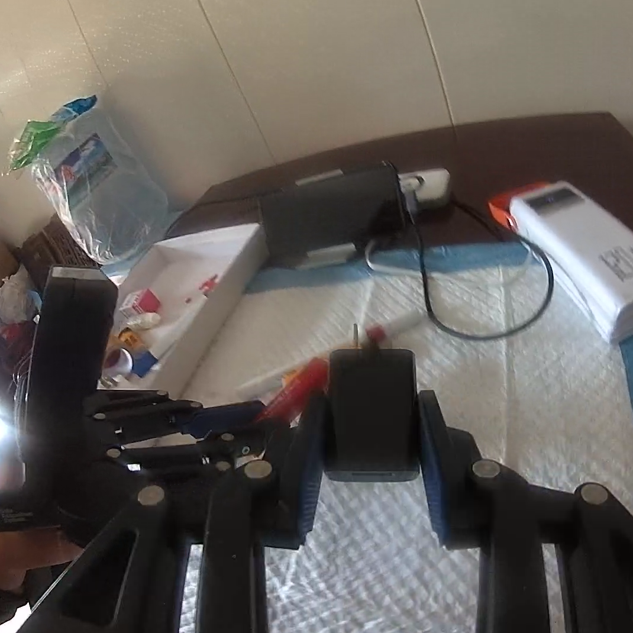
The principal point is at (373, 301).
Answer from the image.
Prompt: Express the location of the white power bank relative to the camera as a 3D vector in centimetres, with the axes being x right, y down, z forward.
Response: (15.9, -1.4, 19.5)

Prompt: Report the vector from the camera to the black plug adapter as three numbers in centimetres, with axes x right, y down, z forward.
Response: (0.0, 4.0, 10.6)

